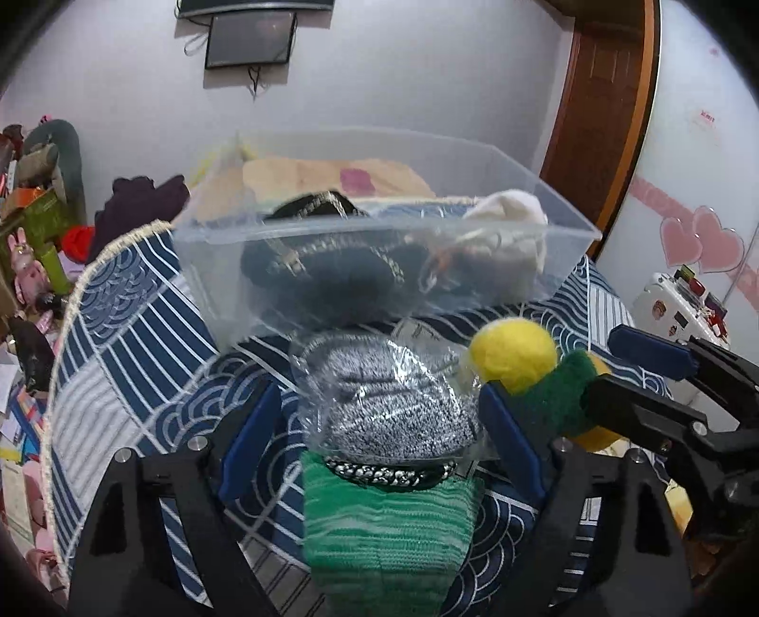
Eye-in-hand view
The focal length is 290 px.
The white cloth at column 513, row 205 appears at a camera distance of 7.9 in.
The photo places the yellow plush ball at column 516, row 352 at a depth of 5.0 in.
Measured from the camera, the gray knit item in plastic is 4.5 in away.
